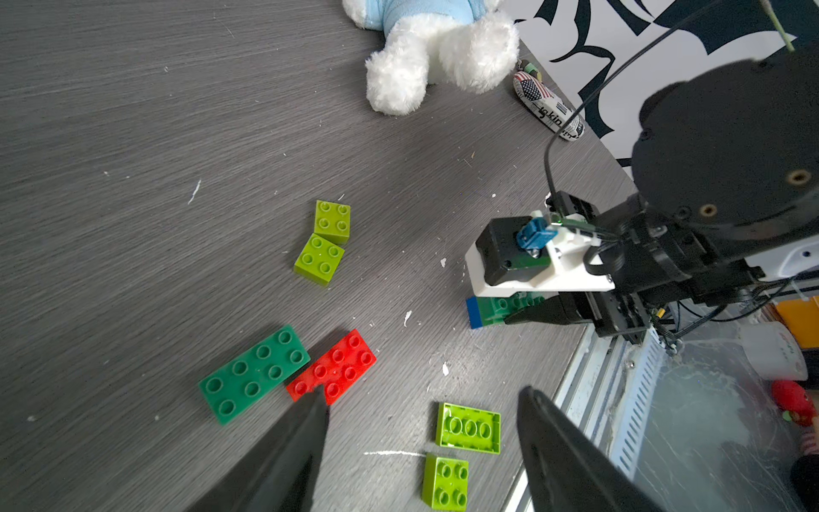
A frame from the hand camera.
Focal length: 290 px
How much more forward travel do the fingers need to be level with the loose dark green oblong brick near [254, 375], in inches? 3.1 inches.
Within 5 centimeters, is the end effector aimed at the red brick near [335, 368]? No.
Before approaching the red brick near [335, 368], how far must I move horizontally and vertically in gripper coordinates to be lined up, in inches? Left: 2.5 inches / down: 3.6 inches.
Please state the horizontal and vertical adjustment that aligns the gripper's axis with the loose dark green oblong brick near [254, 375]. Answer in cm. Left: 11.4 centimeters / down: 7.8 centimeters.
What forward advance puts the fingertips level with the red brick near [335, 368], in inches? 3.9 inches.
